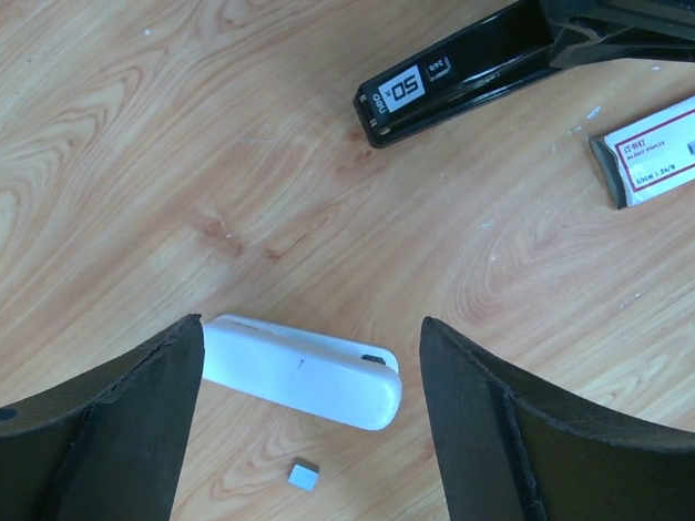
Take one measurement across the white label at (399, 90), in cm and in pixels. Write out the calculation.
Physical size ~ 1.9 cm
Opposite edges: (383, 100), (421, 78)
Size in the image = sqrt((421 - 383)**2 + (100 - 78)**2) = 44 px
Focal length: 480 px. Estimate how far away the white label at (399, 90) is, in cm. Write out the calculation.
Depth = focal length * physical size / size in the image = 480 * 1.9 / 44 = 20.7 cm
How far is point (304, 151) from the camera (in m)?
0.26
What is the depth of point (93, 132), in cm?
26.7
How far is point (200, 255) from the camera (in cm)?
26.9
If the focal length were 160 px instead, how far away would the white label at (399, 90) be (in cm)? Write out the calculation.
Depth = focal length * physical size / size in the image = 160 * 1.9 / 44 = 6.9 cm
